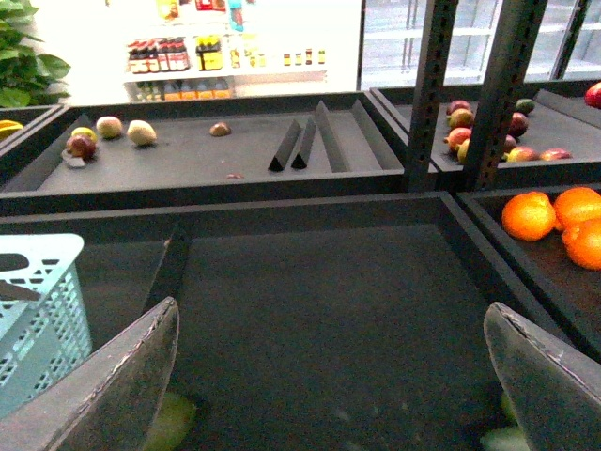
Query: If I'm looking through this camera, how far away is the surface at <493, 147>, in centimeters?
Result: Around 79 centimeters
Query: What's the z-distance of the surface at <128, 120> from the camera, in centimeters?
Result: Around 151 centimeters
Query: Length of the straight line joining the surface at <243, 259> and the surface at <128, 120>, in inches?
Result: Around 42 inches
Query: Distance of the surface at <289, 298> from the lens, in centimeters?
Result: Around 67 centimeters
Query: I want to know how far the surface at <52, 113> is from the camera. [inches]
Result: Around 54 inches
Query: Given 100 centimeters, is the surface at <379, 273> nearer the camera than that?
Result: Yes
